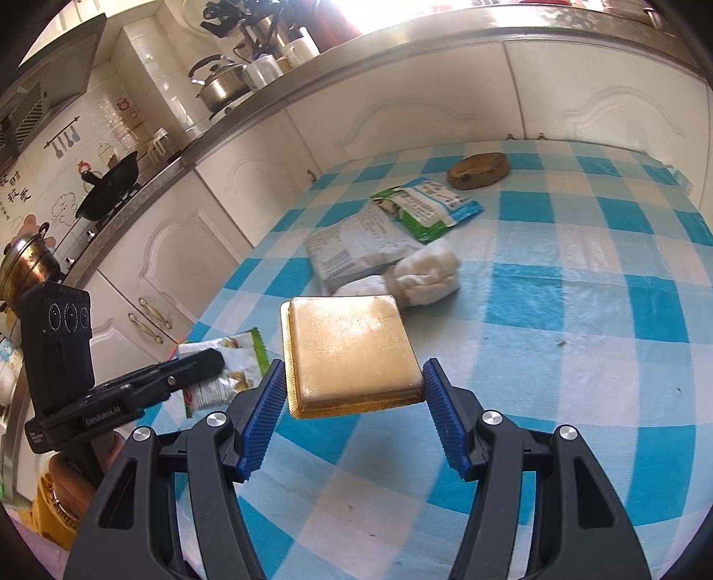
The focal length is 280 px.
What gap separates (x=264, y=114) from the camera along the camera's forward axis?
0.448 meters

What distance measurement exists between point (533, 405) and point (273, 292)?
0.254m

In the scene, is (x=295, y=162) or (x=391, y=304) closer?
(x=391, y=304)

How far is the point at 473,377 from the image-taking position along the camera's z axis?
0.143 m

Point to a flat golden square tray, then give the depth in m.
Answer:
(351, 348), 0.116 m

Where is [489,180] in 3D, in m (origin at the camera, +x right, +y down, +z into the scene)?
(0.146, -0.127, 0.259)

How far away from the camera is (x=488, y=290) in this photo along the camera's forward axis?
178 mm

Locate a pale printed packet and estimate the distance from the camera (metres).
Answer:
[356, 249], 0.230 metres

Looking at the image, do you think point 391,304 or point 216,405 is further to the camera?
point 216,405

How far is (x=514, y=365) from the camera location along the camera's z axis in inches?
5.37

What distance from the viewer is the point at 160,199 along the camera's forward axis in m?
0.588

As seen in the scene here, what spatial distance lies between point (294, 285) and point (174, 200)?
2.084 ft

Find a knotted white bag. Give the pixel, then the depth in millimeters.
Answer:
(424, 272), 170 millimeters

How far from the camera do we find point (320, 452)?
14.7 cm

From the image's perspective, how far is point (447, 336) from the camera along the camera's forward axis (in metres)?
0.169

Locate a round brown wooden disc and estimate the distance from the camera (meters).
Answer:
(479, 169), 0.263 meters

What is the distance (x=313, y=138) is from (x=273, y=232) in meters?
0.227

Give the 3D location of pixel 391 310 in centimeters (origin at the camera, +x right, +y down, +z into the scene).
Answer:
(1.6, 0.7, 13.2)

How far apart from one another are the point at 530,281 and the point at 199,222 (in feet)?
2.731

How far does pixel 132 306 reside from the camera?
55.0cm

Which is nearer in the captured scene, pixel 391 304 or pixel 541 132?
pixel 391 304
